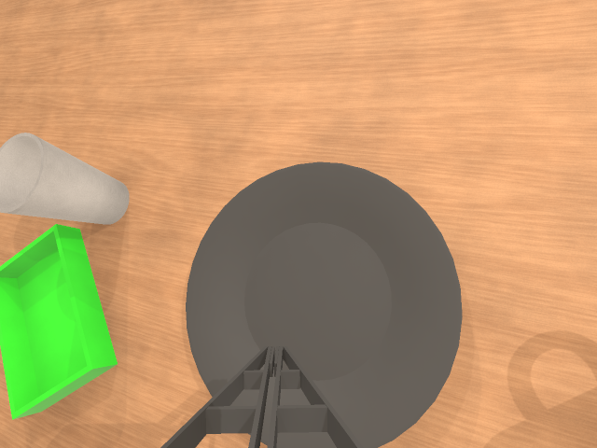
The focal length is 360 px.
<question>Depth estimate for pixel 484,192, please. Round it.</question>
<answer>roughly 0.25 meters</answer>
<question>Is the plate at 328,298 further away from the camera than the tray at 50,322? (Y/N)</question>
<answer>N</answer>
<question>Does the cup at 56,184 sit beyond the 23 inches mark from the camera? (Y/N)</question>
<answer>N</answer>
